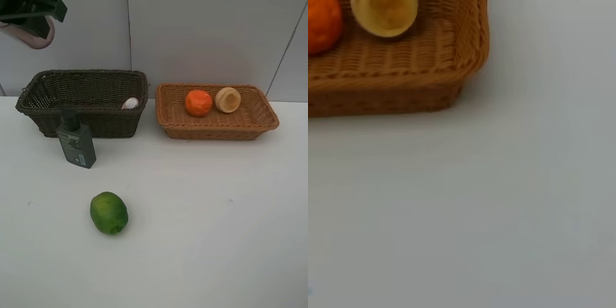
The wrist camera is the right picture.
Range to the tan basket at column 320, row 101? (Unit: m) Leave out the unit.
Answer:
0.510
Does the camera see the spot at column 529, row 33 at a greater distance than the spot at column 406, row 276?
Answer:
yes
How far does the spot at column 602, row 231 lie from the point of view of this shot? (Unit: m) Leave out the unit.
Answer:
0.433
Which is farther out, the spot at column 588, row 23 or the spot at column 473, row 249?
Answer:
spot at column 588, row 23
What's the camera depth reading for the fruit at column 384, row 1? (Unit: m) Leave out the unit.
Answer:
0.563
Is the spot at column 319, row 227 farther from the camera than the spot at column 436, row 24, or is it the other way around?
Answer:
spot at column 436, row 24
